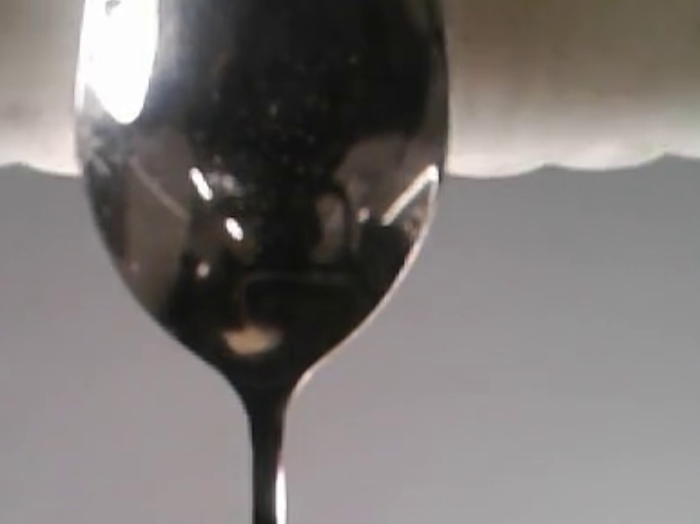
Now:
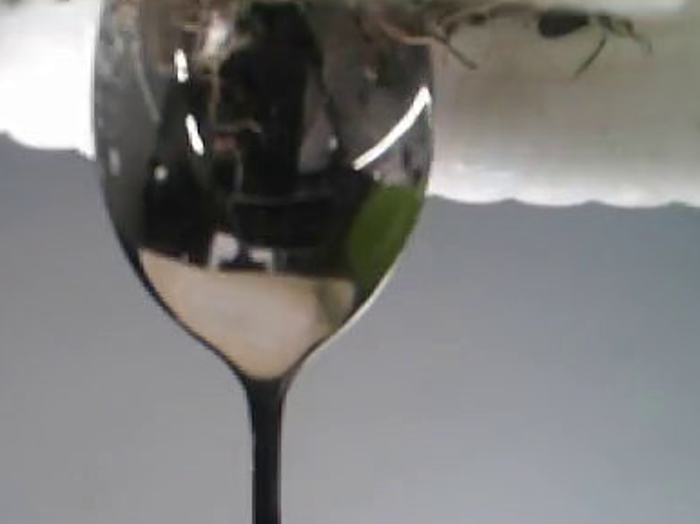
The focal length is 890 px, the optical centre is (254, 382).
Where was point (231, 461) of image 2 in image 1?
[346, 477]
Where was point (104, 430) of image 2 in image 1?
[208, 450]
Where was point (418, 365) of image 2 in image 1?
[554, 360]
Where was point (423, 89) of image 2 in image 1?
moved
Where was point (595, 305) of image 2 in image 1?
out of view
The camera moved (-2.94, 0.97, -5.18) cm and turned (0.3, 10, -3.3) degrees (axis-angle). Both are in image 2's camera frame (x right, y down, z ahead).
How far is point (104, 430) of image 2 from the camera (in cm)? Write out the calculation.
Same point in image 1: (208, 450)
Lens distortion: small
Without the rotation = (208, 450) rotated by (-0.3, -10, 3.3) degrees = (45, 449)
Parallax in x = 45 − 104 = -59 px
Pixels from centre = 45 − 254 = -209 px
Depth = (focal length × move right − pixels from centre × move ahead) / parallax = (890 × (-2.94) − (-209) × (-5.18)) / (-59) = (-2616.6 − 1082.62) / (-59) = -3699.22 / (-59) = 62.7 cm
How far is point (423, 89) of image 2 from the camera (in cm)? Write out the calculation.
Same point in image 1: it moved, so can't triangulate
Depth ≈ 10.2 cm
